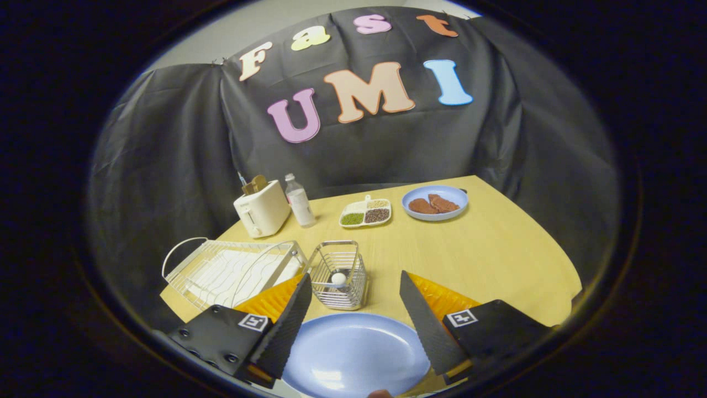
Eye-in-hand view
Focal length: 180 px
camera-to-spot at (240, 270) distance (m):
0.391
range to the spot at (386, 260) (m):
0.365
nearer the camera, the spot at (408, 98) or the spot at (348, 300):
spot at (348, 300)
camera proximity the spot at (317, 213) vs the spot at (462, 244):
spot at (462, 244)
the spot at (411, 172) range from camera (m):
0.825
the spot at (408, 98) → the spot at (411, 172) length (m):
0.414
